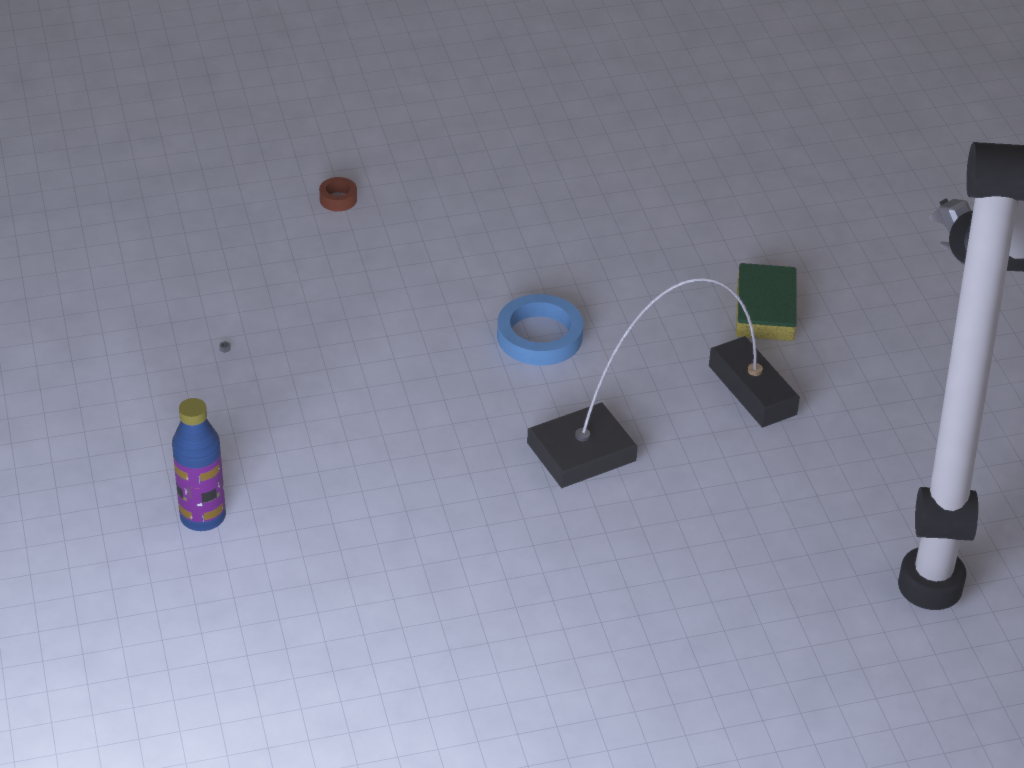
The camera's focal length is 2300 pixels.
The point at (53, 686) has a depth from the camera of 2.44 m.
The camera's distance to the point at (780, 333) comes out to 2.87 m.
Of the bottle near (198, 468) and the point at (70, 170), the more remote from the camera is the point at (70, 170).
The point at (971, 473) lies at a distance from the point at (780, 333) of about 0.47 m.
